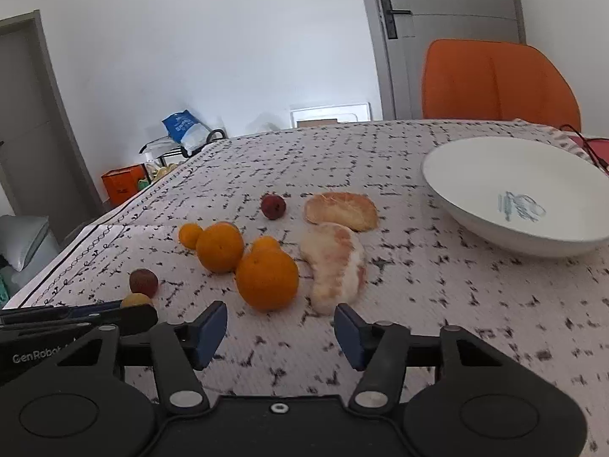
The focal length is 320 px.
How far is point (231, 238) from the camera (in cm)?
24.5
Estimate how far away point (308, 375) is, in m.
0.159
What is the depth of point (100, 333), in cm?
7.9
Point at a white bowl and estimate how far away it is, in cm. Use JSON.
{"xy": [530, 196], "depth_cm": 23.6}
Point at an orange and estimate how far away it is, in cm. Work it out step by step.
Location: (267, 275)
Edges: (235, 279), (298, 279)
Span in the image = 298 - 235 = 63 px
Physical span ≈ 4.1 cm
Depth = focal length × physical span / span in the image = 320 × 4.1 / 63 = 20.8 cm
